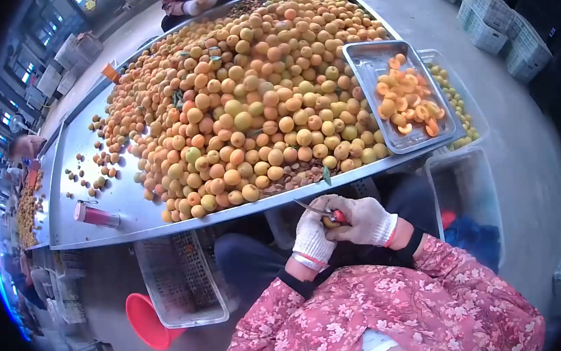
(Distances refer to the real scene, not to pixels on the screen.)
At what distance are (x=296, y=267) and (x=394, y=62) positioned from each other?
615mm

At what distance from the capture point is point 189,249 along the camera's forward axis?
3.147 ft

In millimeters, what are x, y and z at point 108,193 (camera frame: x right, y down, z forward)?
(-736, 95, 662)

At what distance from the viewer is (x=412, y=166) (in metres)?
0.880

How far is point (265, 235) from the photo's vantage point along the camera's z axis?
24.72 inches

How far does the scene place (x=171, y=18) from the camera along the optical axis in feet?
2.776

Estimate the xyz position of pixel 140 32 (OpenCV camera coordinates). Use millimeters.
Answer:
(-1968, -1869, 1847)

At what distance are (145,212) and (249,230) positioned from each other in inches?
15.13

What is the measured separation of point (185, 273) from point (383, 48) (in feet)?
4.247

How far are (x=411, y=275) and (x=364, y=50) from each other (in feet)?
1.965

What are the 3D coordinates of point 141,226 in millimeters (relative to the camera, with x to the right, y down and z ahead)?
(-478, 183, 588)

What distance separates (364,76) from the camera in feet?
1.649

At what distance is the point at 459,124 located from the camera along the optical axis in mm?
436

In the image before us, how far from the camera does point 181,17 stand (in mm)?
830

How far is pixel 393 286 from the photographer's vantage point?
23.8 centimetres

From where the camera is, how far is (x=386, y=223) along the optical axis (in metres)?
0.322

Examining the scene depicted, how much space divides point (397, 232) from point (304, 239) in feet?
0.533
